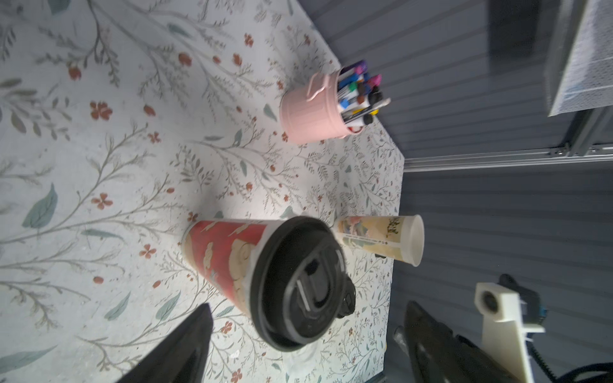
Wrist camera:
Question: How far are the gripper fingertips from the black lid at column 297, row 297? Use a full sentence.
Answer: From the end effector fingertips to the black lid at column 297, row 297 it is 0.041 m.

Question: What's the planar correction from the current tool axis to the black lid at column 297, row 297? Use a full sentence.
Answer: In gripper coordinates, pointing the fingers straight at the black lid at column 297, row 297 calls for a shift of 0.005 m to the left and 0.028 m down.

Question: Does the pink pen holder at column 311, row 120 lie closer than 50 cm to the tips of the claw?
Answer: Yes.

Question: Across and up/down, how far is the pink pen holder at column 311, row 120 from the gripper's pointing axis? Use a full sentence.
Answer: To center the pink pen holder at column 311, row 120 on the tool axis, the gripper moves 0.010 m to the right and 0.030 m up.

